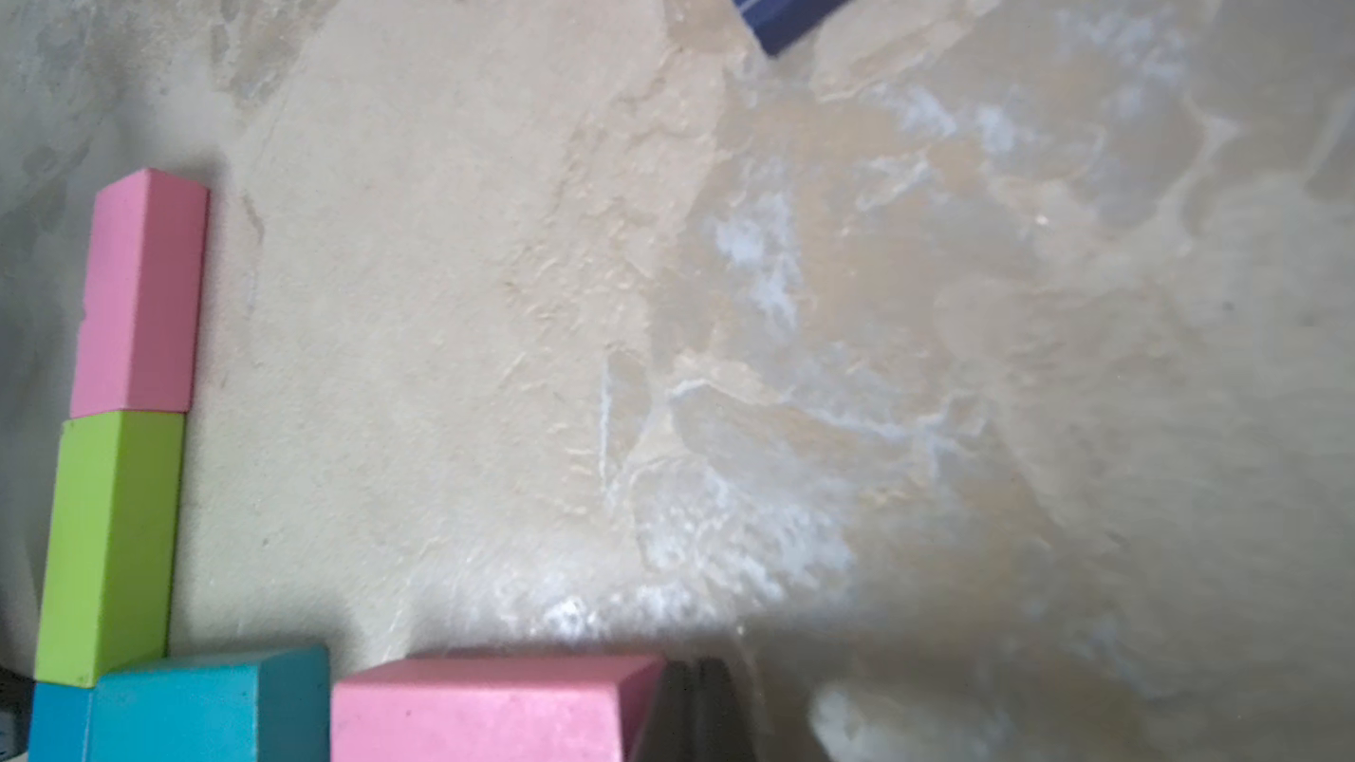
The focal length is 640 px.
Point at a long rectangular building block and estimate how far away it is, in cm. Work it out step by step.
Position in the image: (108, 580)
Edge pixels: (49, 542), (172, 554)
Size in the image = √((172 − 49)² + (554 − 542)²) = 124 px
Actual size ≈ 3.2 cm
Depth = focal length × actual size ÷ size in the image = 640 × 3.2 ÷ 124 = 16.5 cm
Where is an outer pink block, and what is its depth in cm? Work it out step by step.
Position in the image: (133, 366)
Edge pixels: (130, 409), (152, 169)
Size in the image = √((152 − 130)² + (409 − 169)²) = 241 px
Actual size ≈ 6.0 cm
Depth = focal length × actual size ÷ size in the image = 640 × 6.0 ÷ 241 = 15.9 cm
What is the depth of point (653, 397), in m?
0.11
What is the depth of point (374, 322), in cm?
14.5
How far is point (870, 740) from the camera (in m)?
0.09
